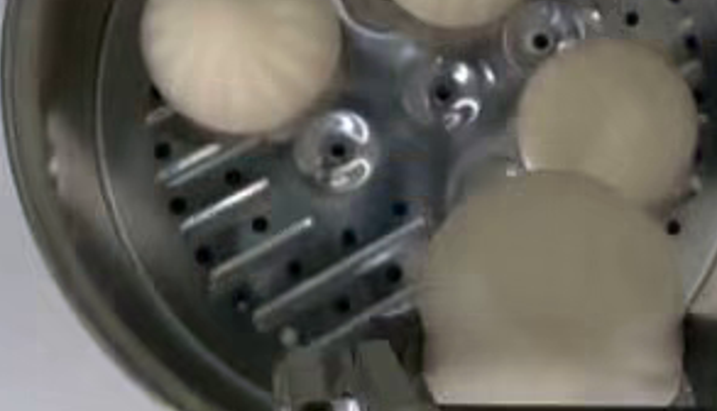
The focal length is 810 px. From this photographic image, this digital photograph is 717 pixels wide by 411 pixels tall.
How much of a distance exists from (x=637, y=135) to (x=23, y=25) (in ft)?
0.73

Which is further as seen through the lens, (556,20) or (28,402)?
(28,402)

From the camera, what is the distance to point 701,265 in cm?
34.0

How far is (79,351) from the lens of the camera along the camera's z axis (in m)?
0.50

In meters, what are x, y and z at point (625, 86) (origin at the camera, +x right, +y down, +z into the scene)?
(0.107, -0.047, 0.311)

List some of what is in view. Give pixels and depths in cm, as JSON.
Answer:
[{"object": "tray", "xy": [250, 216], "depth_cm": 35.0}]

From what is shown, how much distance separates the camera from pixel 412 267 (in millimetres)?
347

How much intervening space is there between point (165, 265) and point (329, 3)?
0.406 ft

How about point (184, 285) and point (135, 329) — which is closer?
point (135, 329)

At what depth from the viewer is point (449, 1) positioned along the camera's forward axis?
13.04 inches

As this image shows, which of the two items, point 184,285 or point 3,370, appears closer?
point 184,285

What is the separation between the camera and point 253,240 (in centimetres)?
34.9

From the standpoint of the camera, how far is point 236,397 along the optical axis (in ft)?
1.01

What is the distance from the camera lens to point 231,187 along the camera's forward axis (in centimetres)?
35.1

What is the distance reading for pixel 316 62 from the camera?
326 mm

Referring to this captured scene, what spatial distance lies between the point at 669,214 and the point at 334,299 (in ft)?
0.48

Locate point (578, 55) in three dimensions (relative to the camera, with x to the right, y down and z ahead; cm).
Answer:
(9.1, -6.2, 32.5)
